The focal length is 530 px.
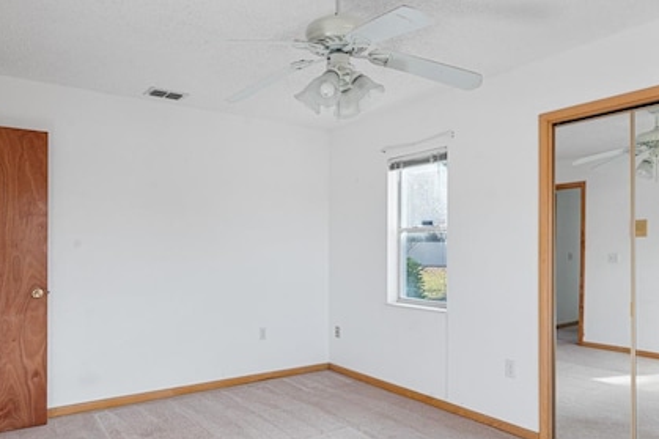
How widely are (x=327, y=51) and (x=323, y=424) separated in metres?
2.56

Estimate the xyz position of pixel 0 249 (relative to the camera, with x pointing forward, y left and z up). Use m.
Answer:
(3.52, 2.25, -0.21)

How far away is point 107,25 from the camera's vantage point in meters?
2.92

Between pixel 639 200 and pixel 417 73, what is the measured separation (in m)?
1.58

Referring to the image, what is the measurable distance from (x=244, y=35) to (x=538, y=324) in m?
2.56

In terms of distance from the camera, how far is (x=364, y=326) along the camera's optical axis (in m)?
4.97

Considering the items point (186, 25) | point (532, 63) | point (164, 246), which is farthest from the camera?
point (164, 246)

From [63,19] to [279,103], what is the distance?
194cm

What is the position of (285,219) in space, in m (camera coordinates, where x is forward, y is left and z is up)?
(5.18, 0.44, 0.00)

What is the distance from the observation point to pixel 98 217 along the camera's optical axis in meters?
4.08

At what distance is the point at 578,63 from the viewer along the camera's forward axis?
3.31 m

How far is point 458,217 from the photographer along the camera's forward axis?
13.3 feet

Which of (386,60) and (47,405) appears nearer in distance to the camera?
(386,60)

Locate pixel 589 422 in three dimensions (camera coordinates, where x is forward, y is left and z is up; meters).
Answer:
(3.25, -1.57, -1.24)

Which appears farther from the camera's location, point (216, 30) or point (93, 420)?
point (93, 420)

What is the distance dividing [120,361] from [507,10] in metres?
3.65

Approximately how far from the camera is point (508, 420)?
360 centimetres

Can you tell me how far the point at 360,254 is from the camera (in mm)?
5075

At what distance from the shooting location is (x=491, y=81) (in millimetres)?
3854

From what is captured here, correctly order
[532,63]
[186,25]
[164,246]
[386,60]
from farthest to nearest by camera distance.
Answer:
1. [164,246]
2. [532,63]
3. [186,25]
4. [386,60]

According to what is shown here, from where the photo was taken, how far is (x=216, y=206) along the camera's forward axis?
473cm

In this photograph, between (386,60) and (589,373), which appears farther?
(589,373)

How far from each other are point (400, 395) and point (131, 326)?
230 cm
